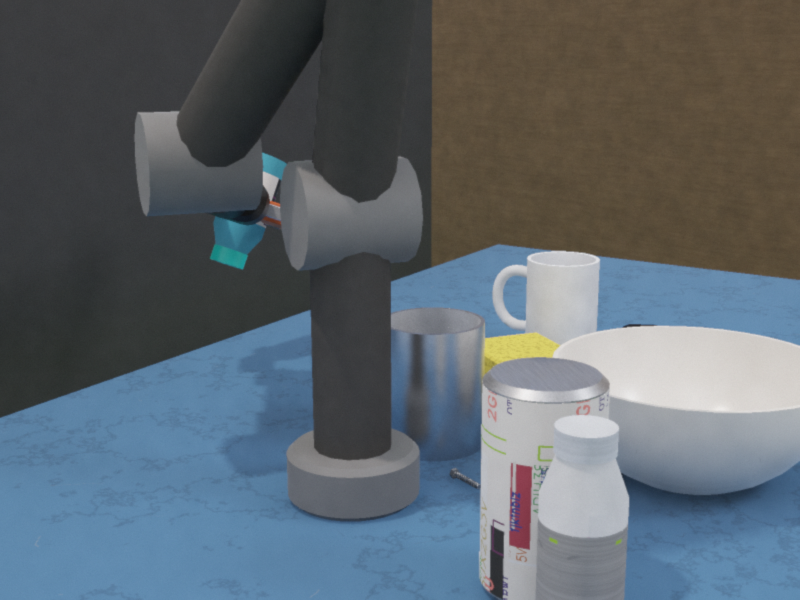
Prompt: How far away does the bowl seen at (701, 383) sit from the point where this was shot?
Response: 0.815 meters

Prompt: Next, the distance between the bottle seen at (582, 514) and the bowl seen at (701, 383).
Response: 0.346 meters

Prompt: how much further is the mug seen at (554, 295) than the bottle seen at (582, 514) from the cam
Response: 0.474 meters

Prompt: how much further is point (615, 344) than point (367, 2) from the cam
Response: 0.244 meters

Prompt: Checking: how far is point (769, 545) from my camera right now?
Response: 0.643 meters

